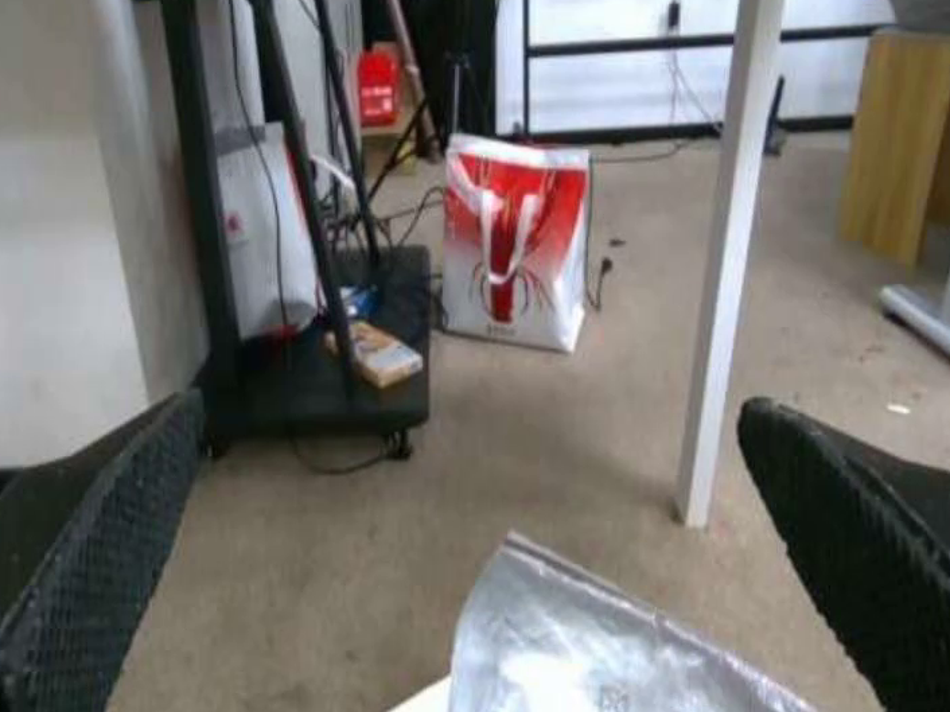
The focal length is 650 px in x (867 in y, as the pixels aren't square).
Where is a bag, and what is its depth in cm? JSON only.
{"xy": [516, 197], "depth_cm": 125.6}
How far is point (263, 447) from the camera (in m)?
1.113
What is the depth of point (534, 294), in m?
1.295
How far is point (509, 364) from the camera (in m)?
1.304
